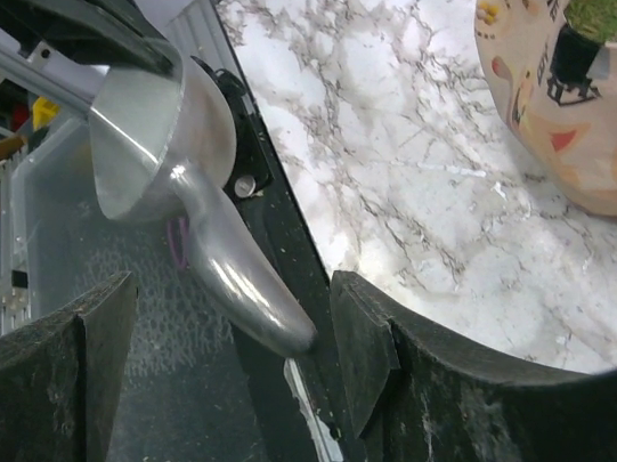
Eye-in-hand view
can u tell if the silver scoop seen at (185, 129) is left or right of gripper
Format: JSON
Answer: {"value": "left"}
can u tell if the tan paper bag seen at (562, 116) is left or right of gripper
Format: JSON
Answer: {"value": "right"}
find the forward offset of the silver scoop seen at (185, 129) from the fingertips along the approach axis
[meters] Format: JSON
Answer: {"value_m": 0.055}
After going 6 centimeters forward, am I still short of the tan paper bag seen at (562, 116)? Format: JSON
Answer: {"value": true}
